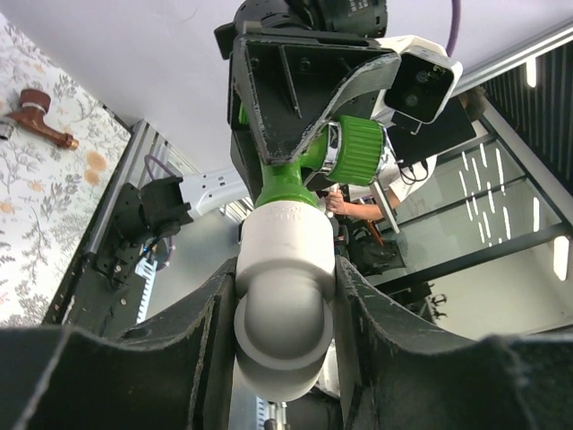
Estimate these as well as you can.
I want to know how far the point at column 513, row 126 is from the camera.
167.6 inches
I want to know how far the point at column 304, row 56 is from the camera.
7.8 inches
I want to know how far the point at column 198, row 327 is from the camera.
3.0 inches
